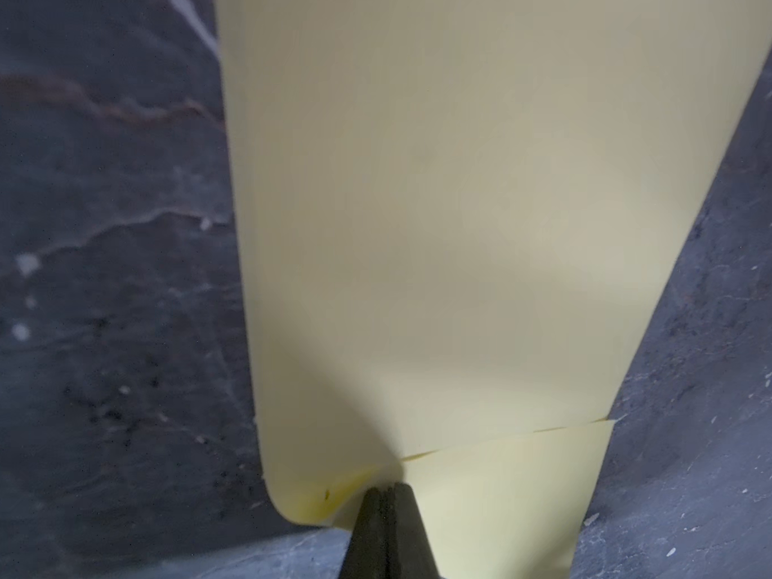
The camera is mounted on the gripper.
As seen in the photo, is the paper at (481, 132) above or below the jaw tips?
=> above
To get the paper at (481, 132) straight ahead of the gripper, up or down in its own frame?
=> up
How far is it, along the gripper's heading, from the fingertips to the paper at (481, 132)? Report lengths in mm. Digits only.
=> 8
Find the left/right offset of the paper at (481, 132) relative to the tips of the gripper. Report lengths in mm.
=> right: 17
